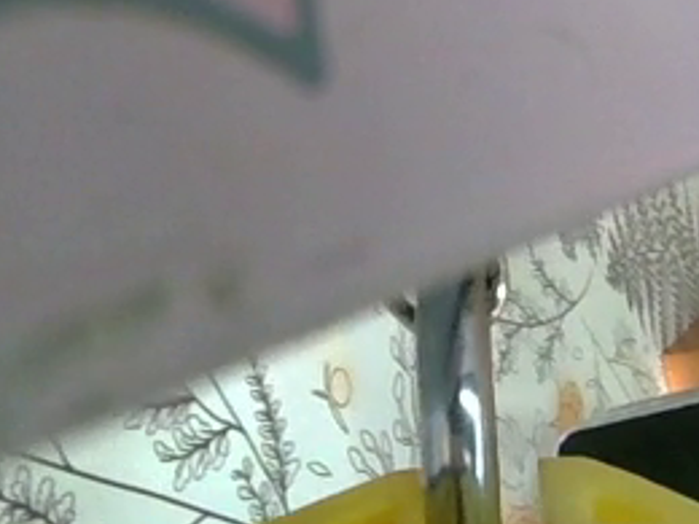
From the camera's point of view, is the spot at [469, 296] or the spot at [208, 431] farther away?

the spot at [208, 431]

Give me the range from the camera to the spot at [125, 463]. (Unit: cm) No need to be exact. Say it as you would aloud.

fifteen centimetres

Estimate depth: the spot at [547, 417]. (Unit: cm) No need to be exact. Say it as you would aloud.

twenty-eight centimetres

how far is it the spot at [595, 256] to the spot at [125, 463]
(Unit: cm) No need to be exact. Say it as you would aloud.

twenty-two centimetres

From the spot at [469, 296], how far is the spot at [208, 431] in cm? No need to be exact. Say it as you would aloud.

nine centimetres

